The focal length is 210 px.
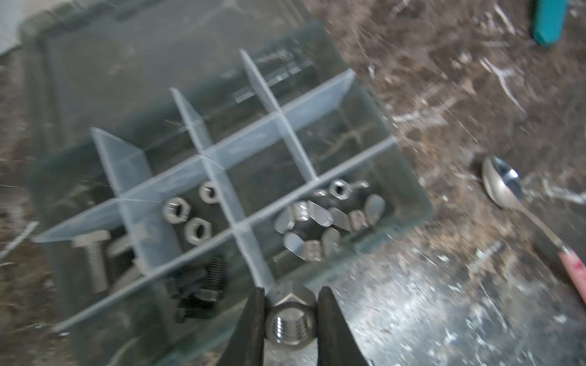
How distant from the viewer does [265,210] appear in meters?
0.159

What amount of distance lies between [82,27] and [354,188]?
1.255 feet

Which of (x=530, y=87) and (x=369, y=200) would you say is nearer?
(x=369, y=200)

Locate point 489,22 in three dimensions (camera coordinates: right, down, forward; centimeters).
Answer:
(23.7, -17.9, 24.5)

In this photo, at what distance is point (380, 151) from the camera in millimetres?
174

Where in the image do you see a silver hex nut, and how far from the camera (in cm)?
(290, 319), 8.6 cm

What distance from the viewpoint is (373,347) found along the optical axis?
19.4 cm

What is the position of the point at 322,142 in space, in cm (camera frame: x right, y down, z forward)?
(3.5, -4.1, 22.6)

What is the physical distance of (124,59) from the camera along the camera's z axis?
0.250 metres

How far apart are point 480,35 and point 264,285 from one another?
351mm

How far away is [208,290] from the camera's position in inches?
7.18

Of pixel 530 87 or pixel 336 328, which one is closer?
pixel 336 328

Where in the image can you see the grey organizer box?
[412, 190]

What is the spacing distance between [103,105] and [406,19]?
0.375m

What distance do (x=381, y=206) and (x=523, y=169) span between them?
164 mm

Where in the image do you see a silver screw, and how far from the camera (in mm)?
(95, 259), 187 mm

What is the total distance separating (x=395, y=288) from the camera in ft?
0.661

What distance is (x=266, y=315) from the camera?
82mm

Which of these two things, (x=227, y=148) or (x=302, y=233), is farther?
(x=302, y=233)

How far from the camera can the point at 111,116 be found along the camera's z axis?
23.8 cm
